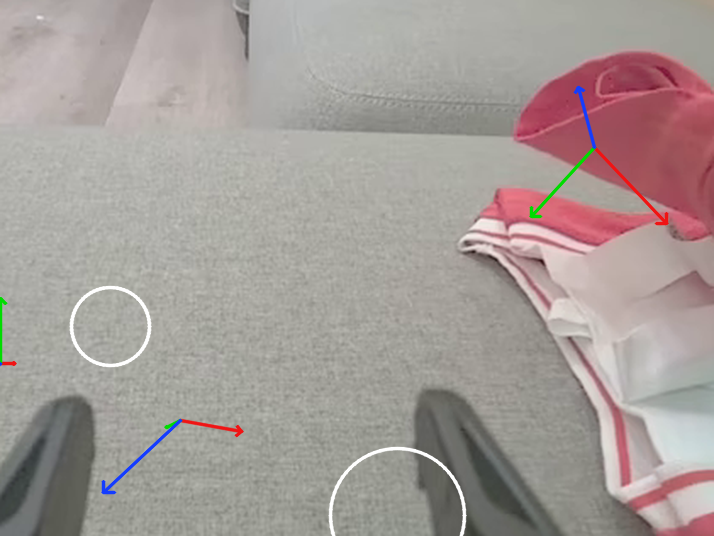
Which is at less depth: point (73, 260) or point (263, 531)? point (263, 531)
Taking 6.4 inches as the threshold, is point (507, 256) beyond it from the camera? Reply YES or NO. YES
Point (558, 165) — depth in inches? about 18.6 inches
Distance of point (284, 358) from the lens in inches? about 11.3 inches
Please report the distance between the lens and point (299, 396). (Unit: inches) about 10.7 inches
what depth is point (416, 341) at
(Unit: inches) about 12.0 inches
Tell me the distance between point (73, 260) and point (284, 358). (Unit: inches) about 4.2 inches
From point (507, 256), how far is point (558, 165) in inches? about 5.5 inches
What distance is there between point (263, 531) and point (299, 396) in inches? about 2.2 inches
